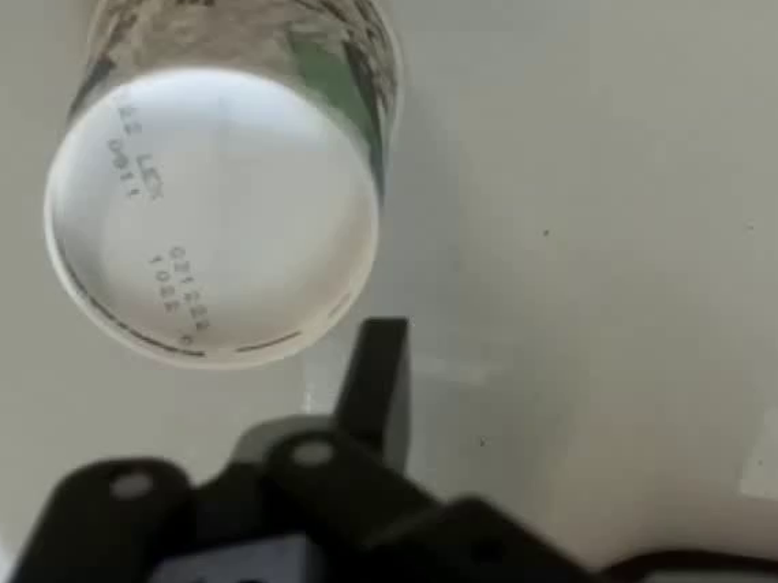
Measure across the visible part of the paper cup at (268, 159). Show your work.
Actual size ≈ 5.4 cm
Endpoints: (73, 102), (380, 192)
Apparent size = sqrt((380 - 73)^2 + (192 - 102)^2) = 320 px
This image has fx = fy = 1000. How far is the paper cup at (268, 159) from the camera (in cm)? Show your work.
Distance from the camera = focal length * actual size / apparent size = 1000 * 5.4 / 320 = 16.9 cm
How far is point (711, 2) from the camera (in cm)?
30.3
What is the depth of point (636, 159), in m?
0.318
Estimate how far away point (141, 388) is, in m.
0.320
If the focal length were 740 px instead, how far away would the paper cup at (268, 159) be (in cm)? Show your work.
Distance from the camera = focal length * actual size / apparent size = 740 * 5.4 / 320 = 12.5 cm
